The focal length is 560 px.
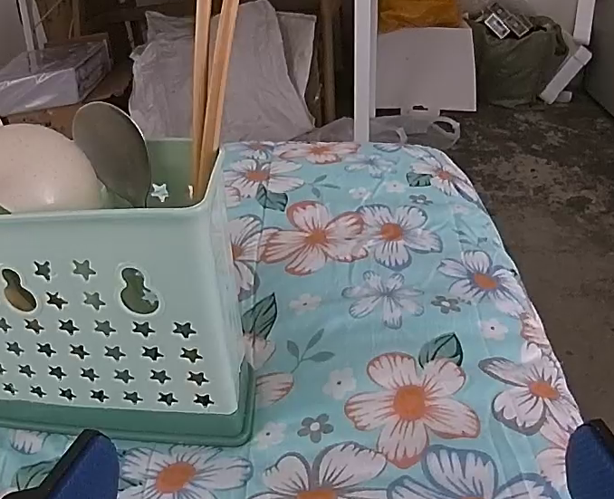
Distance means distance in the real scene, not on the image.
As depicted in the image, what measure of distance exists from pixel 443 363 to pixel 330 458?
0.085m

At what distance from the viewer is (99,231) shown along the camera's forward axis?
20.0cm

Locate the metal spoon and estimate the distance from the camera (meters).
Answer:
(114,157), 0.236 meters

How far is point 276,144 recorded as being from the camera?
0.514 metres

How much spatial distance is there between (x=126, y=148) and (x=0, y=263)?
7.4cm

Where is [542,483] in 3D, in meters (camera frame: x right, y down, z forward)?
(0.111, 0.110, 0.230)

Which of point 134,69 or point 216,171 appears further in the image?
point 134,69

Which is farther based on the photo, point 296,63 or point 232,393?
point 296,63

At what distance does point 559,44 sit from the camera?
6.259 ft

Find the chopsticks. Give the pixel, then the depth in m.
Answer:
[226, 40], 0.217 m

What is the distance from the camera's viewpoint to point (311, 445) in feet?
0.870

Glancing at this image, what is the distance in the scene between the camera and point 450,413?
10.57 inches

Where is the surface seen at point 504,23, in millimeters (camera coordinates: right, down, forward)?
(702, -825, 1813)

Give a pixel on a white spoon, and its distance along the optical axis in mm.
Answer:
[37,175], 208 mm

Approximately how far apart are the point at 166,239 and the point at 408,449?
152 mm

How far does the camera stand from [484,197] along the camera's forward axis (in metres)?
1.446

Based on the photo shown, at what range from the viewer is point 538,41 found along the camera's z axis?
182.5 cm

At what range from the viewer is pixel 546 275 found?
1168 millimetres

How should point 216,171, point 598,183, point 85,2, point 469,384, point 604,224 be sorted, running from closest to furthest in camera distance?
point 216,171, point 469,384, point 604,224, point 598,183, point 85,2

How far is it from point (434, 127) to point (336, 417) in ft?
4.124
